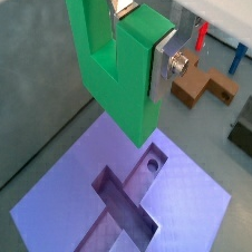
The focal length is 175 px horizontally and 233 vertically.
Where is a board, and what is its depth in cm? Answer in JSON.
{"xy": [69, 201], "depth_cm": 25.4}
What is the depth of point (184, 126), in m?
0.383
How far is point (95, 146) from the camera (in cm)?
29.7
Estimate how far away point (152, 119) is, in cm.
18.2
